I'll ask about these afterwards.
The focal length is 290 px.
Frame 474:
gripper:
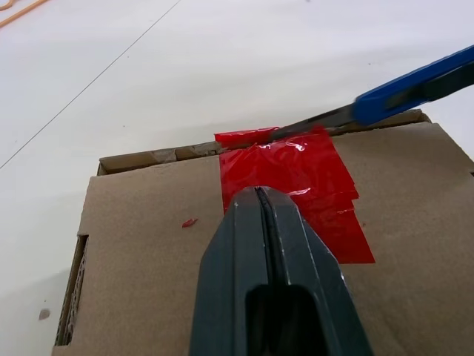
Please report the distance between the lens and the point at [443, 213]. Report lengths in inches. Approximately 3.9 inches
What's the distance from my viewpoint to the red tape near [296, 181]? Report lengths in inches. Approximately 4.3 inches
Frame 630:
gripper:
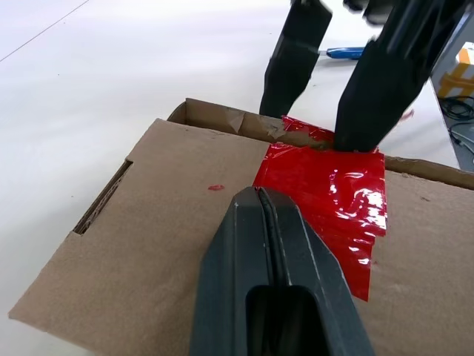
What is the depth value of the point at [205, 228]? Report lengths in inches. Approximately 3.8 inches
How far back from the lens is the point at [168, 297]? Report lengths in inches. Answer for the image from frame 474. Approximately 3.4 inches
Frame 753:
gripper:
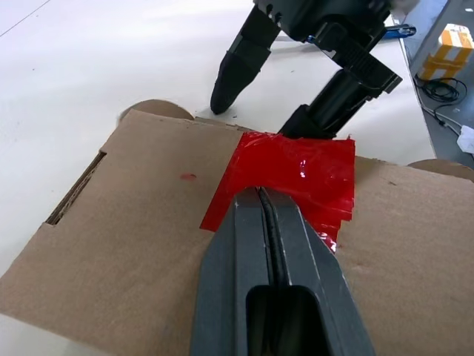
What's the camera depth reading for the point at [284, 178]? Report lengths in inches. Approximately 4.7 inches
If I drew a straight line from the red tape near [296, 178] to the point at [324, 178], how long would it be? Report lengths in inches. Approximately 0.4 inches
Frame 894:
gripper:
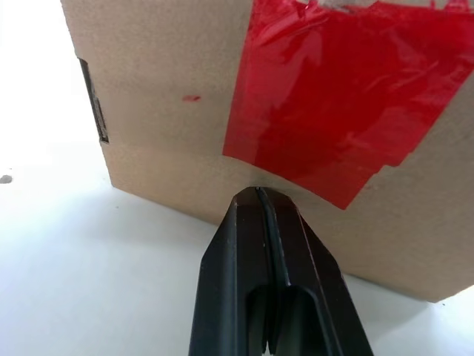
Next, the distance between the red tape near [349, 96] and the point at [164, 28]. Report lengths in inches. Approximately 1.8 inches
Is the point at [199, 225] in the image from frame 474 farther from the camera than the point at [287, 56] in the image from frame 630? No
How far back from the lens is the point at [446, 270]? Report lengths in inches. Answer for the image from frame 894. Approximately 3.7 inches
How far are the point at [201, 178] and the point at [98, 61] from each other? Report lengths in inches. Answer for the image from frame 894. Approximately 1.8 inches
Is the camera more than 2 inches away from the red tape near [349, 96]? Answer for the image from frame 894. Yes
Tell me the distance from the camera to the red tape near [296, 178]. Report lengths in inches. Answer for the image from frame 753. Approximately 4.7 inches
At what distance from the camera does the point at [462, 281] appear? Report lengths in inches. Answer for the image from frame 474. Approximately 3.3 inches
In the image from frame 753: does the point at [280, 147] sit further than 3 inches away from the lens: Yes
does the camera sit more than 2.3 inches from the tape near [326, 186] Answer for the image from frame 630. Yes
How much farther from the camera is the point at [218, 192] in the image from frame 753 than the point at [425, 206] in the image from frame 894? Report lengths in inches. 1.4 inches
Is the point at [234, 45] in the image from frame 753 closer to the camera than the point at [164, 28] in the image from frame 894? No
